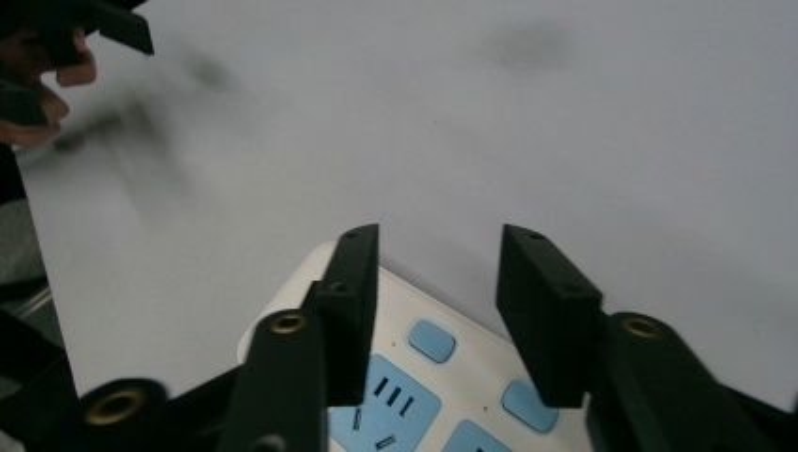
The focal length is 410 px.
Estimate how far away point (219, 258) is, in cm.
24.9
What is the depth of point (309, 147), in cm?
27.9
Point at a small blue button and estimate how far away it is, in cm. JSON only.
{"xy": [430, 339], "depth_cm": 16.1}
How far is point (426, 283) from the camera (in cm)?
20.5
